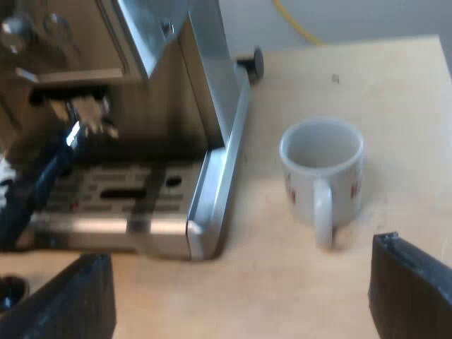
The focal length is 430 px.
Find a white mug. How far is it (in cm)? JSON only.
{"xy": [321, 173], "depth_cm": 40.3}
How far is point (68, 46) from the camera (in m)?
0.311
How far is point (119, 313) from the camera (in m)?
0.445
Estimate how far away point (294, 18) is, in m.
0.917
